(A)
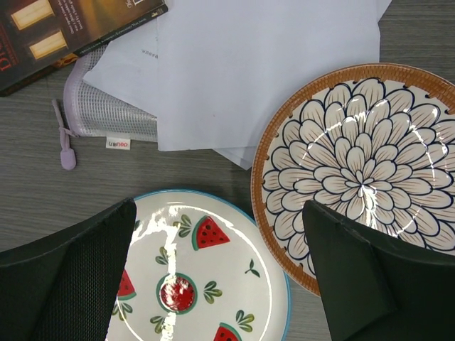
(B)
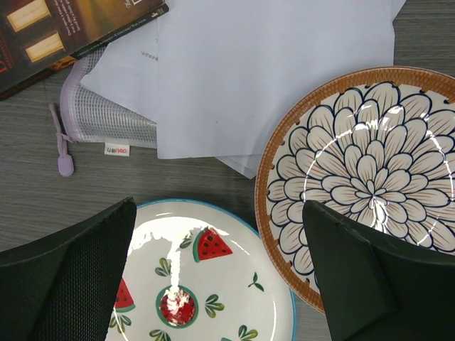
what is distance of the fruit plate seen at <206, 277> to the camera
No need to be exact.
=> ~257 mm
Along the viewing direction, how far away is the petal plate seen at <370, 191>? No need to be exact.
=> ~239 mm
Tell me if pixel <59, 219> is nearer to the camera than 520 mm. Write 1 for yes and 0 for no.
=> 1
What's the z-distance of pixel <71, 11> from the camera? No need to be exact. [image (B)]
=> ~253 mm
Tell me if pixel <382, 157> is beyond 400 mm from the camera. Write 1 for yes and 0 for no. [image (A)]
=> 0
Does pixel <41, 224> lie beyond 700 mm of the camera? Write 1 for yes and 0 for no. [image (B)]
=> 0
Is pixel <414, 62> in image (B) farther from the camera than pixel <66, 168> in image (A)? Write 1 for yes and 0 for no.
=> 0
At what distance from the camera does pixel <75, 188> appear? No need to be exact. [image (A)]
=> ~286 mm
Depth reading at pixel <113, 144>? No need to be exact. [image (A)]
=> ~282 mm
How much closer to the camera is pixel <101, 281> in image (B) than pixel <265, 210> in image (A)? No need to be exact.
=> 136 mm
